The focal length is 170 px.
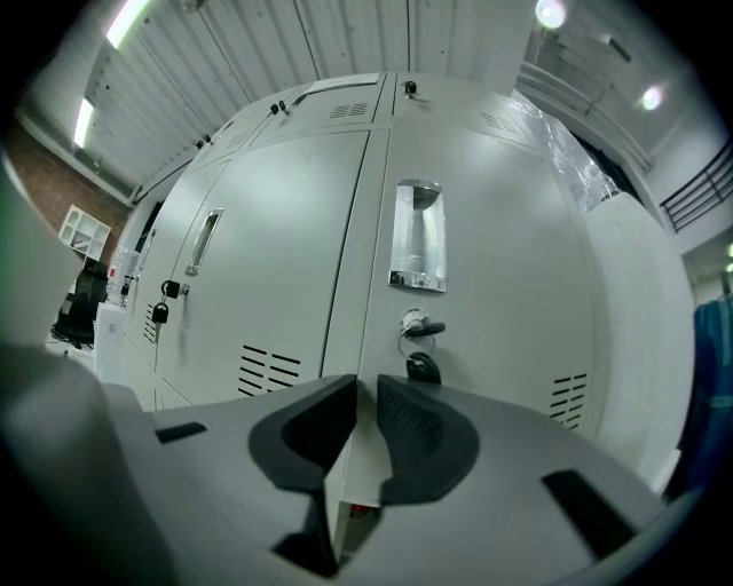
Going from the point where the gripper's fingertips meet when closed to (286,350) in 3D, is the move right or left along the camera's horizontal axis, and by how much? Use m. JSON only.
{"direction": "left", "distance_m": 0.061}

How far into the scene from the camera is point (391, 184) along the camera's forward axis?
162mm

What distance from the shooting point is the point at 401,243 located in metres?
0.131

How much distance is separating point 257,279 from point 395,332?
0.145 metres

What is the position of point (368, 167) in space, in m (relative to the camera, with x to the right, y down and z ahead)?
(0.004, -0.147, 0.183)

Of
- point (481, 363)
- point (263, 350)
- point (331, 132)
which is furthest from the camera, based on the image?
point (331, 132)

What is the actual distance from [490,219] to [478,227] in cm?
2.1

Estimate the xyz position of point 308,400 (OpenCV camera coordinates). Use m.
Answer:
(-0.026, 0.051, 0.069)

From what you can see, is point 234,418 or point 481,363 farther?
point 481,363

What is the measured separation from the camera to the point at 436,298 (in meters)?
0.120

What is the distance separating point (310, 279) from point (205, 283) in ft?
0.503

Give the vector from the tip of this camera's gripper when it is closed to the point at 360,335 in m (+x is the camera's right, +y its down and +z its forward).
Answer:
(0.003, -0.016, 0.028)

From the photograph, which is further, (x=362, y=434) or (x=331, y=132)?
(x=331, y=132)

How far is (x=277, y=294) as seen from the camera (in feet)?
0.503

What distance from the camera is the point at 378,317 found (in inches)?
4.79

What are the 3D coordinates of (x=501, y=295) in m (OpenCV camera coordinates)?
(0.109, 0.005, 0.117)

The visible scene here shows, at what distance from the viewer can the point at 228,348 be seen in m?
0.146

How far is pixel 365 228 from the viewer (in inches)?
6.28

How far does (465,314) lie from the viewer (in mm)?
116

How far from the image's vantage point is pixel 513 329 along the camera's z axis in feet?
0.360

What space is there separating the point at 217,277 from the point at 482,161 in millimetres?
356

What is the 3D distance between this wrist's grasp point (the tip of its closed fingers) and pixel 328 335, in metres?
0.042

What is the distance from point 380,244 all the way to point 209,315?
20.7 cm

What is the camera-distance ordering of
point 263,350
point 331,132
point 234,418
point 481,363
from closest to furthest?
point 234,418 → point 481,363 → point 263,350 → point 331,132

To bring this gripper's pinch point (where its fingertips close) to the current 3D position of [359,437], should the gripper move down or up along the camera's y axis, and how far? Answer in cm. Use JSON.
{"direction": "down", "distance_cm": 5.5}

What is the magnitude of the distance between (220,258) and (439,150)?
0.304 m
